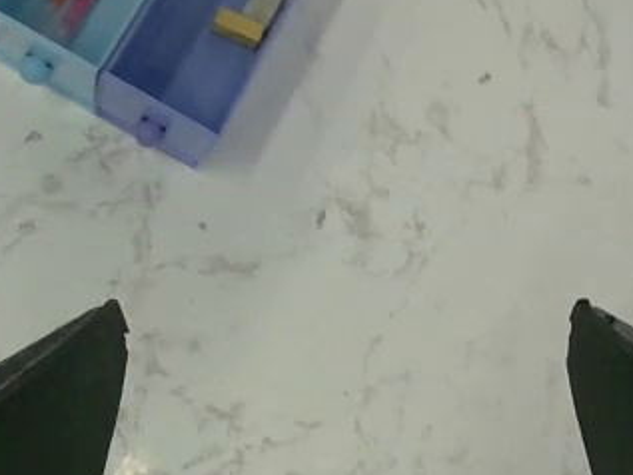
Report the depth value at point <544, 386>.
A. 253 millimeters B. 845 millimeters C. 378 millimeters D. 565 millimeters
D

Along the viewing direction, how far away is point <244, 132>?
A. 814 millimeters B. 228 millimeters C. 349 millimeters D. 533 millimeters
D

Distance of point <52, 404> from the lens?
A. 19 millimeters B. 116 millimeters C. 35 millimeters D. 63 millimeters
B

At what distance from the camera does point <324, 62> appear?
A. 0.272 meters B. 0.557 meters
B

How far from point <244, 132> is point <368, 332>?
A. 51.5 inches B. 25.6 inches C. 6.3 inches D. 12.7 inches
C

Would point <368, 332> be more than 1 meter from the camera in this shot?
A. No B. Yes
A

